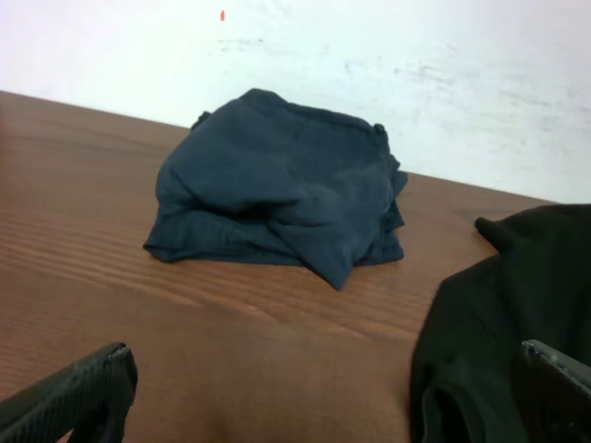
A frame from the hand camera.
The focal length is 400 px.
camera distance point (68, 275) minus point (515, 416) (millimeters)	66
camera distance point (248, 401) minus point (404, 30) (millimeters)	-245
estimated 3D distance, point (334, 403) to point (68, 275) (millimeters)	231
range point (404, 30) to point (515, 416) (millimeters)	451
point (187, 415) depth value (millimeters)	246
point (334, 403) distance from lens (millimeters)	264
